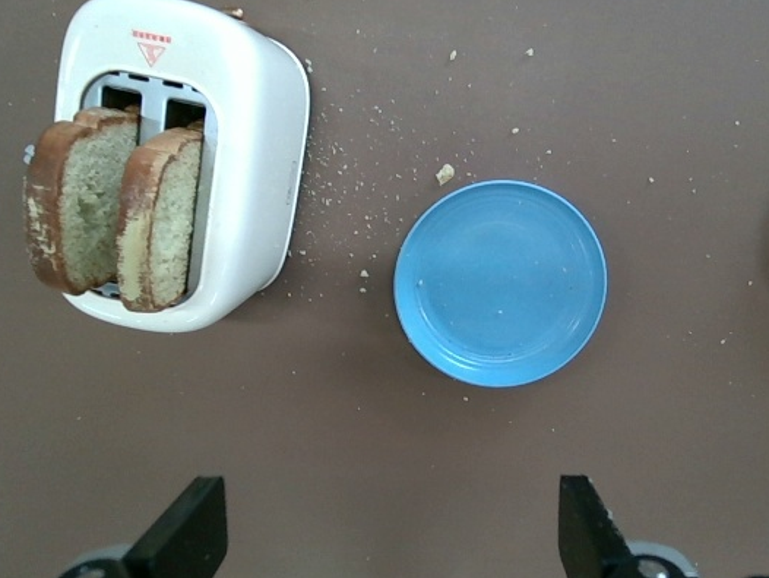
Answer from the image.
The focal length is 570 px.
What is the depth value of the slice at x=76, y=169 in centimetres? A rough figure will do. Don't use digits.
Thirty-one centimetres.
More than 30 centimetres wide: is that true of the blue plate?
Nope.
